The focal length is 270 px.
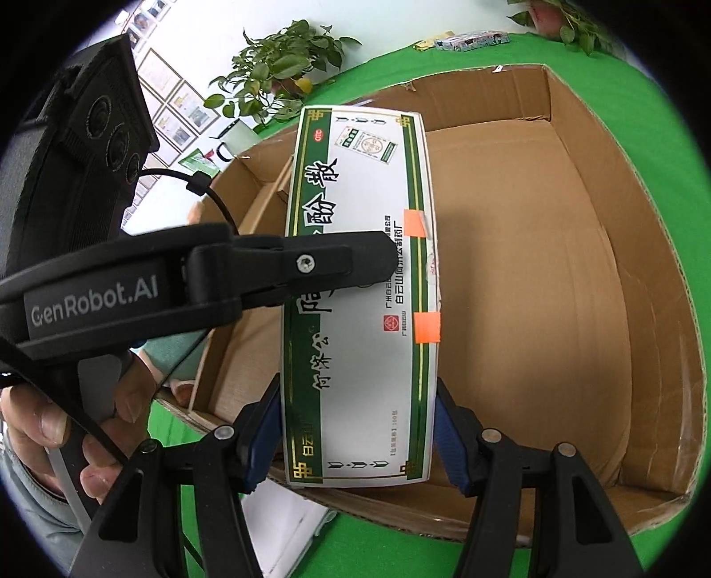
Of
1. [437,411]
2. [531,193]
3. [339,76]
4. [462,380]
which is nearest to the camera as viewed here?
[437,411]

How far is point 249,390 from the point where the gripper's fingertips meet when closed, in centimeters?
7.9

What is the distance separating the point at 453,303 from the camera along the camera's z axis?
16.6 cm

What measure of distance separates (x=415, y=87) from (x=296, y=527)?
389 mm

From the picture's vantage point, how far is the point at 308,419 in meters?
0.09

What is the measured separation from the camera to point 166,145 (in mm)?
1178

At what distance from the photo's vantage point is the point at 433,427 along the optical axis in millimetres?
93

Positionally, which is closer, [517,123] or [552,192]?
[552,192]

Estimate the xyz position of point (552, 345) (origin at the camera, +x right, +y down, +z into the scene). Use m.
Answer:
(0.109, 0.022, 0.125)

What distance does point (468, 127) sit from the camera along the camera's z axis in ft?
0.77

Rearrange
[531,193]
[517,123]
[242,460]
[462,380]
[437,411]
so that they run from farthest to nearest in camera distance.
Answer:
1. [517,123]
2. [531,193]
3. [462,380]
4. [437,411]
5. [242,460]

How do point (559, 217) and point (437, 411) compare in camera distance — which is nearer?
point (437, 411)

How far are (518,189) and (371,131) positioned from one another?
0.14m

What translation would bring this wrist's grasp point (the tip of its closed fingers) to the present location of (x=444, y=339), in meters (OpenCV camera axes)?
(0.051, -0.017, 0.030)

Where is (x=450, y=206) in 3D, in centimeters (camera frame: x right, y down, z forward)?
(7.5, -8.0, 20.2)

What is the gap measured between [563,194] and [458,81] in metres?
0.16

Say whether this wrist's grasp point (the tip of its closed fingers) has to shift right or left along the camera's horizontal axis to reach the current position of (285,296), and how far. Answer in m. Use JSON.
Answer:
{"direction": "left", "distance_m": 0.021}

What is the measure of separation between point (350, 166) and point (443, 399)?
0.10 meters

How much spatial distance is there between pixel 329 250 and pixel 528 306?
0.13 meters

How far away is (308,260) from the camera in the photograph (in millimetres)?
73

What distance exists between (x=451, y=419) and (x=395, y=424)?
0.02 metres

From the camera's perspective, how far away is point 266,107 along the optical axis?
68.3 centimetres

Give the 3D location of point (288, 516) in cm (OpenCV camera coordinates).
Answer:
(-4.2, 12.9, 12.8)

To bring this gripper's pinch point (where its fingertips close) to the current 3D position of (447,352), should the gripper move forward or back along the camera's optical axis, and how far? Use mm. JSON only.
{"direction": "forward", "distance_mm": 26}

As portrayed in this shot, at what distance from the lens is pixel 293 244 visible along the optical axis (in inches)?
2.98

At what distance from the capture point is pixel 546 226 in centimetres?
15.4
